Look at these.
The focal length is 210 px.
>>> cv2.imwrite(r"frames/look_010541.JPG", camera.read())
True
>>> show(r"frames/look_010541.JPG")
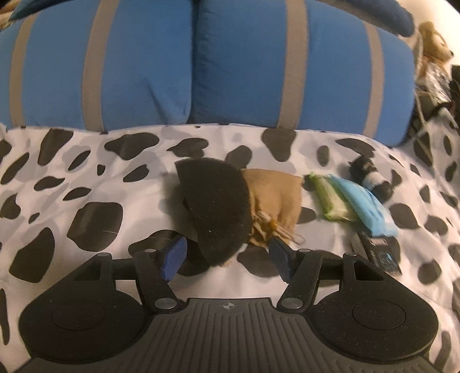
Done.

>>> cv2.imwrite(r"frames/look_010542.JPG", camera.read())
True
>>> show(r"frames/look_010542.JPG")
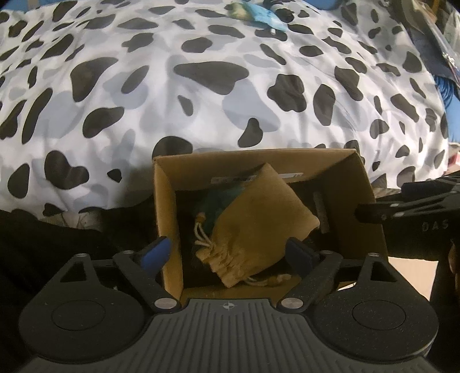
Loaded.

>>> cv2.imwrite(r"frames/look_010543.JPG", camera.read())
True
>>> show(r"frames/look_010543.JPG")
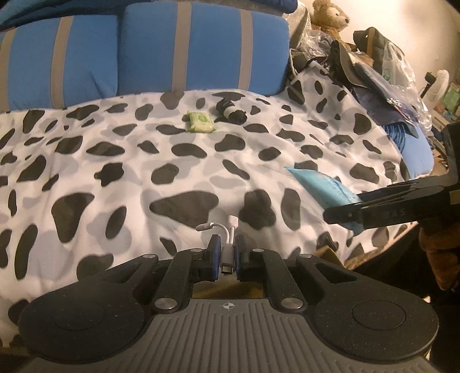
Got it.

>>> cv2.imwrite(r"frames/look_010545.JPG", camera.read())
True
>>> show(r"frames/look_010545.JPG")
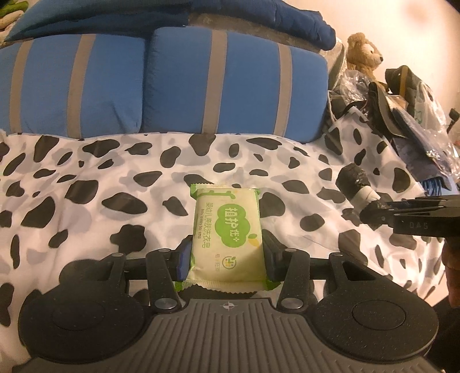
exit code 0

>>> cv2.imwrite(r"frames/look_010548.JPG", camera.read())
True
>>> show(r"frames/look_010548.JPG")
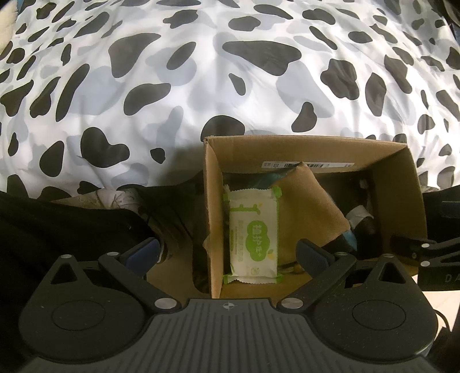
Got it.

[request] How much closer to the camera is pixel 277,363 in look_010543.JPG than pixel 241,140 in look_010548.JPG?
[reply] 166 mm
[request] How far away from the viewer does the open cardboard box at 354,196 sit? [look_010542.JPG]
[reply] 262 mm
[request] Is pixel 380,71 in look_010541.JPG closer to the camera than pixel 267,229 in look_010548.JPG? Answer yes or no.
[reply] No
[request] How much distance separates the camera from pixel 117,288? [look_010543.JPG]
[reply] 63 mm
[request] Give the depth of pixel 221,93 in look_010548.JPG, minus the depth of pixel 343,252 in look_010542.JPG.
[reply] -57 mm
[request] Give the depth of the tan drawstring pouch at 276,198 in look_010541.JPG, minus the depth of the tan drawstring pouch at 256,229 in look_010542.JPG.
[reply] 42 mm
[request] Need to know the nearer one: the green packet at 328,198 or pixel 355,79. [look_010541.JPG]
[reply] The green packet at 328,198
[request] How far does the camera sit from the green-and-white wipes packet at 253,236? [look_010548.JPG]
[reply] 220 mm
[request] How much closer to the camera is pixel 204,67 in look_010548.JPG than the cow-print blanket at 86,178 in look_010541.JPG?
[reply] 61 mm
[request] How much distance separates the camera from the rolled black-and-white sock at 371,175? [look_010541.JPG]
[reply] 306 mm
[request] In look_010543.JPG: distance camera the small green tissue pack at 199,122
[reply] 497 mm
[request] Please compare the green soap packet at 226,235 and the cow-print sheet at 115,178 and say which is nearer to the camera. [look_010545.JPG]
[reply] The green soap packet
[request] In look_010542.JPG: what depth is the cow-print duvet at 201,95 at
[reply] 258 mm
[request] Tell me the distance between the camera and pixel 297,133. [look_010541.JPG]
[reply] 407 mm
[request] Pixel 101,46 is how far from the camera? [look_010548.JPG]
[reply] 231 mm
